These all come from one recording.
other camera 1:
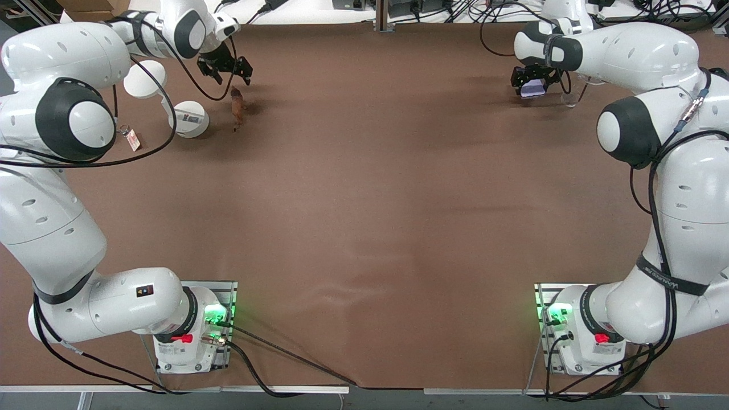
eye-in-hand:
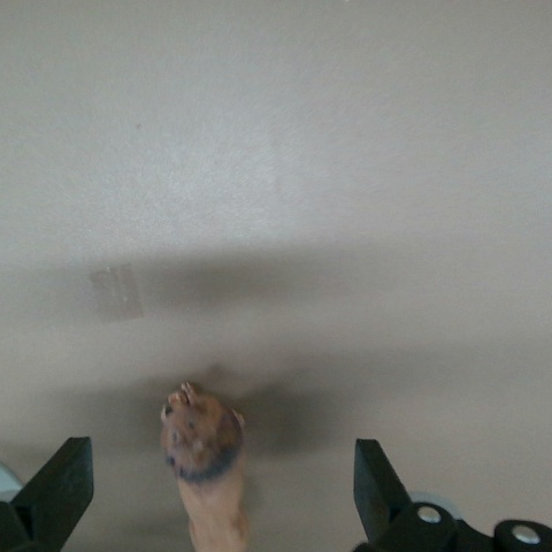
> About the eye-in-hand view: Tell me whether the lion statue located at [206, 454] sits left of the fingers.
yes
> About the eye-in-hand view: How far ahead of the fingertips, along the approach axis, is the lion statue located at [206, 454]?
0.04 m
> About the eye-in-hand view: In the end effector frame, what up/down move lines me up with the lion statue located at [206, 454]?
0.02 m down
